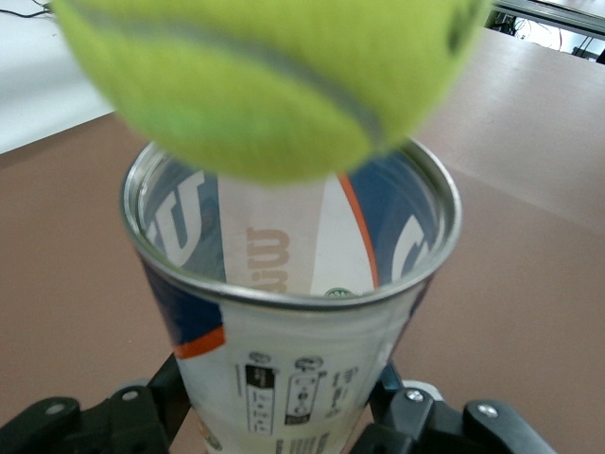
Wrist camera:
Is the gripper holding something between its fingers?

Yes, the black fingers are on either side of a clear can with printed labels.

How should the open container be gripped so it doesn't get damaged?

Gently around its sides, without squeezing hard.

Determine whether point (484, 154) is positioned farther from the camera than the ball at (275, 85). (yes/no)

Yes.

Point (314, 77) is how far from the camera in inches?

Its depth is about 3.0 in.

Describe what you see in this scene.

A yellow-green tennis ball is above the open top of a clear can with a metal rim and blue, white and orange printing. Black gripper fingers are at the can's sides, near the bottom of the view. Behind them is a plain brown surface, with a white area in the upper left corner.

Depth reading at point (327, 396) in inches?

Somewhere near 4.1 in.

